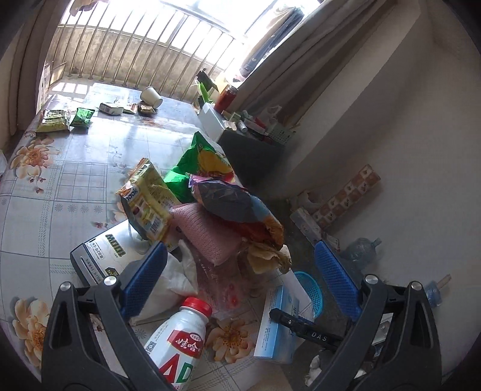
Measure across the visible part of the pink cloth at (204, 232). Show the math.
Physical span ≈ 11.2 cm
Opposite edges: (173, 208), (232, 254)
Apparent span = sqrt((232 - 173)^2 + (254 - 208)^2) = 75 px
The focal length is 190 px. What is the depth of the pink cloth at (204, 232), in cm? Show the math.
Distance = focal length * physical span / apparent span = 190 * 11.2 / 75 = 28.4 cm
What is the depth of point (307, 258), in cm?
129.9
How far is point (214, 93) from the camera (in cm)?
147.4
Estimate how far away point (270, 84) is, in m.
1.158
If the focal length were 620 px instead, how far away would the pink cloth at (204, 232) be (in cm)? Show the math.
Distance = focal length * physical span / apparent span = 620 * 11.2 / 75 = 92.6 cm
